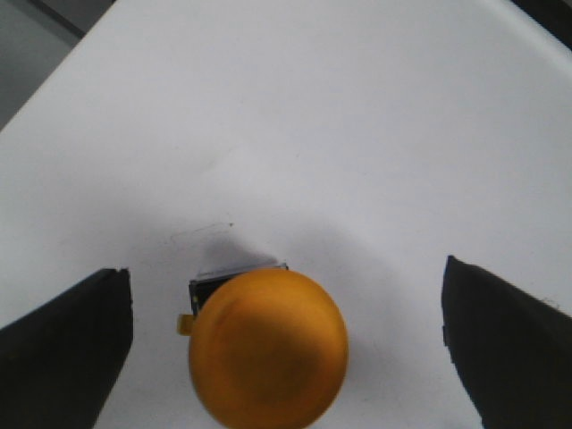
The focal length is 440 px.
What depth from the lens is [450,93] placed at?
208mm

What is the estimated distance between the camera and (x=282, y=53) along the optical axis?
19.3cm

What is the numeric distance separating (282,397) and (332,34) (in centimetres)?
15.5

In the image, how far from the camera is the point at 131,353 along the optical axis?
0.166 metres

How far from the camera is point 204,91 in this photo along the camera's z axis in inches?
7.23

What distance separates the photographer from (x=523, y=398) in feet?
0.244

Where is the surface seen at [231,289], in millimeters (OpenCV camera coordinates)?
(-13, 23, 105)

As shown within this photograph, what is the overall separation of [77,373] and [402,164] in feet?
0.515

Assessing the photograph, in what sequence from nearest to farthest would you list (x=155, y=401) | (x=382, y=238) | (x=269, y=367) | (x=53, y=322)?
(x=53, y=322) → (x=269, y=367) → (x=155, y=401) → (x=382, y=238)

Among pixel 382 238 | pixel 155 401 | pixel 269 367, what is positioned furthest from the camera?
pixel 382 238

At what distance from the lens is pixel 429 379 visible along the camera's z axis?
190 millimetres

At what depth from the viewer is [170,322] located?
0.559 ft

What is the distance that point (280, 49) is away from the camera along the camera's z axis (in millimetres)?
193

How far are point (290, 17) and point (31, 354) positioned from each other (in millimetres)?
170

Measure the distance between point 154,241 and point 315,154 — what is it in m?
0.076

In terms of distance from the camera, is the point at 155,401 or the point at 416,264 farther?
the point at 416,264

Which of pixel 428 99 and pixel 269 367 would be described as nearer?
pixel 269 367

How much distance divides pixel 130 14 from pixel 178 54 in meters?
0.025

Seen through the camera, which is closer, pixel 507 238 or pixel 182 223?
pixel 182 223

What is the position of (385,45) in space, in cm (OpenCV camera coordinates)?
(4.6, -6.9, 20.4)

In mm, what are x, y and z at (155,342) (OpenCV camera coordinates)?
(-50, 57, 169)

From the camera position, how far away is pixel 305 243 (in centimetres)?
18.5

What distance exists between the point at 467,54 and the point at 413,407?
16.3 centimetres
